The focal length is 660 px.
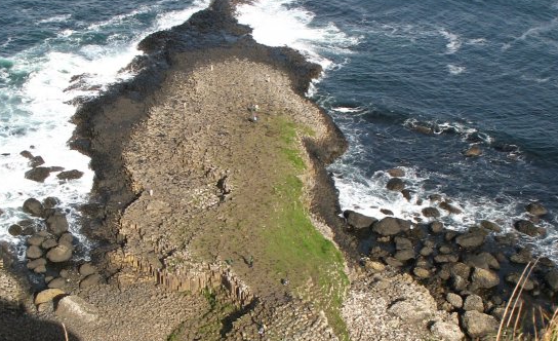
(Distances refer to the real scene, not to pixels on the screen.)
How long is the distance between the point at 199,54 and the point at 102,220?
27.8 meters

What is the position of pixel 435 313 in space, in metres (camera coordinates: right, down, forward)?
(9.83, 9.02, 42.06)

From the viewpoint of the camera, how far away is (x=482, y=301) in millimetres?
44559

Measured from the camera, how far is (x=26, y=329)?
37441 mm

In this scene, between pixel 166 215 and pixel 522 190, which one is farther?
pixel 522 190

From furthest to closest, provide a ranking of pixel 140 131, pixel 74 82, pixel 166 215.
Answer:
pixel 74 82 → pixel 140 131 → pixel 166 215

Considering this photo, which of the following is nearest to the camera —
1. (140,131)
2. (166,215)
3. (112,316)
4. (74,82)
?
(112,316)

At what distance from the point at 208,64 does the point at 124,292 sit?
3302 cm

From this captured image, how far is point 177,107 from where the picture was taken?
59077 millimetres

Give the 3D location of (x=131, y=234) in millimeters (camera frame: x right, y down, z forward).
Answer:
(-10041, 4369, 44434)

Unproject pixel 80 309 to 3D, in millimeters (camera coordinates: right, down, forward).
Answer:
(-11984, 8393, 39021)

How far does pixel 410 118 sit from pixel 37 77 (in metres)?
37.9

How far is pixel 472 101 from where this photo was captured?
69.0 meters

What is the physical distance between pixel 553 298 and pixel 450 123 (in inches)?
920

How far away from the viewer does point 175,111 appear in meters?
58.4

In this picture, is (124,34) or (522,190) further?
(124,34)

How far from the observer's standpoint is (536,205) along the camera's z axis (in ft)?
180

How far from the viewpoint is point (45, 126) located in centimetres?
5903

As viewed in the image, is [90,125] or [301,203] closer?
[301,203]

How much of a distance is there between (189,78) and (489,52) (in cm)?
3563

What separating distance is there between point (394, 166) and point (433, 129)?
25.6 feet

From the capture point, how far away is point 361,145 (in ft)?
203

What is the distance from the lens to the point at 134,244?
43.4 m
